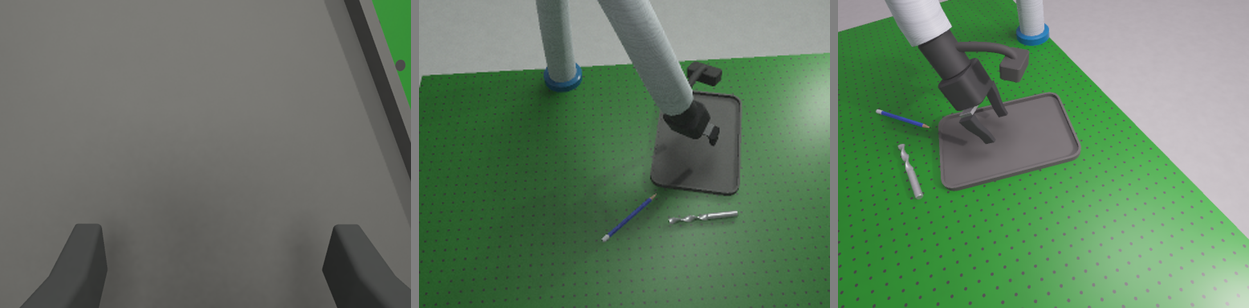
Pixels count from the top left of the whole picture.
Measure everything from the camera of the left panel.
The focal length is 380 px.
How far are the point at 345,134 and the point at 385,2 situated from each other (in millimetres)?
55

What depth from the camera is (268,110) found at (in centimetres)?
14.7

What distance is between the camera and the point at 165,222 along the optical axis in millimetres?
144

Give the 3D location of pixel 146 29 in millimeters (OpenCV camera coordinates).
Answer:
(-21, -44, 134)

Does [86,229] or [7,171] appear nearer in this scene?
[86,229]

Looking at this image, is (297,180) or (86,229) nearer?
(86,229)

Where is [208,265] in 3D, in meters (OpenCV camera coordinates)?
(0.001, 0.044, 0.150)

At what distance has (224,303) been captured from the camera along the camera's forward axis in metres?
0.153

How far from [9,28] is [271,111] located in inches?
3.82

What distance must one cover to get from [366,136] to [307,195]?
34 millimetres

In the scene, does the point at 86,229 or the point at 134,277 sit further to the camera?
the point at 134,277

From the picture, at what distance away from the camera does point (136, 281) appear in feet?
0.475

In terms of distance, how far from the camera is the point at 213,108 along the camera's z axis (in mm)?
143

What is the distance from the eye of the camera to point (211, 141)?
14.4 cm

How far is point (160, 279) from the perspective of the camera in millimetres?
147

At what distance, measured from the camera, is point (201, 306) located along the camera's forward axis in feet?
0.497

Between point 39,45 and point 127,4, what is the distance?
33 millimetres
